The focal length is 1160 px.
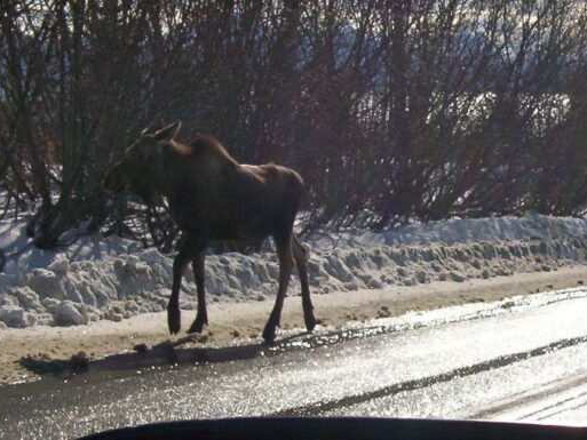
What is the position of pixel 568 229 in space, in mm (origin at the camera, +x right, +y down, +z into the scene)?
(6171, 206, 26141)

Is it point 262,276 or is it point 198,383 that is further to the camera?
point 262,276

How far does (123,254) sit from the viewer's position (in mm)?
15904

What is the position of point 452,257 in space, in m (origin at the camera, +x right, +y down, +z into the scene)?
(2.64, 0.63, 19.32)

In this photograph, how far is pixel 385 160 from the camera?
23621 millimetres

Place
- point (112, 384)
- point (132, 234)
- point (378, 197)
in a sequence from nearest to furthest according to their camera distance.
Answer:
point (112, 384)
point (132, 234)
point (378, 197)

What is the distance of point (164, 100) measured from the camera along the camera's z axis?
16.6 metres

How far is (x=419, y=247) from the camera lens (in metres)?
19.4

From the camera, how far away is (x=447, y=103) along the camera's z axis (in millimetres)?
24586

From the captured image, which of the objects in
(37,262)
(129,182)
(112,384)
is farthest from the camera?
(37,262)

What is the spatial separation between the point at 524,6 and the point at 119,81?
1383 centimetres

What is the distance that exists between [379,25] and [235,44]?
4772 mm

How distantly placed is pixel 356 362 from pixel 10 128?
747 centimetres

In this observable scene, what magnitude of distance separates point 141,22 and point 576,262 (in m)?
9.98

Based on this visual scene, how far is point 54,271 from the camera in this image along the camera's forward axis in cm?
1280

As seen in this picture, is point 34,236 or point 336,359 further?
point 34,236

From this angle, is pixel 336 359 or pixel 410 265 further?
pixel 410 265

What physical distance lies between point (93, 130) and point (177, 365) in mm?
6262

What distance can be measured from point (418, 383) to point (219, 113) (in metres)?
9.49

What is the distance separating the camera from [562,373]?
9.91 metres

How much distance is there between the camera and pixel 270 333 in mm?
11758

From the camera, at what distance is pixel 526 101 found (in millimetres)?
27799

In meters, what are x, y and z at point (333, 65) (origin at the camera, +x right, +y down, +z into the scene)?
(0.73, -2.80, 21.09)
